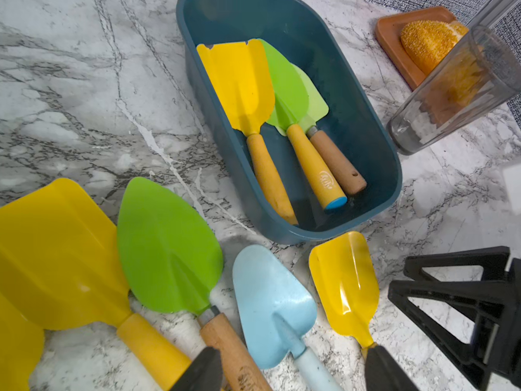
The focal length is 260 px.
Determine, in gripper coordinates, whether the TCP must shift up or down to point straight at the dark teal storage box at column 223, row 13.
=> up
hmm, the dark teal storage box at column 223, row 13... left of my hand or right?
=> left
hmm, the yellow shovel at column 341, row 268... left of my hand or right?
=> right
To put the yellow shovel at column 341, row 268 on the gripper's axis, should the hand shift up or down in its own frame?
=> down
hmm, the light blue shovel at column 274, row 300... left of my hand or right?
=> left
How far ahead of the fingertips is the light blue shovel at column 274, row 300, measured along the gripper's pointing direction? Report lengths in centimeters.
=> 10.7 cm
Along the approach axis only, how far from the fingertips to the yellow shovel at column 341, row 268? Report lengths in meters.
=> 0.137 m
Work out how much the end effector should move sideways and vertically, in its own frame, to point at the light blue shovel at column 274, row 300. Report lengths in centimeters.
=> 1.2 cm left and 8.0 cm down
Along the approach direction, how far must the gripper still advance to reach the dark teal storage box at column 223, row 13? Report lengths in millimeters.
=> 245 mm
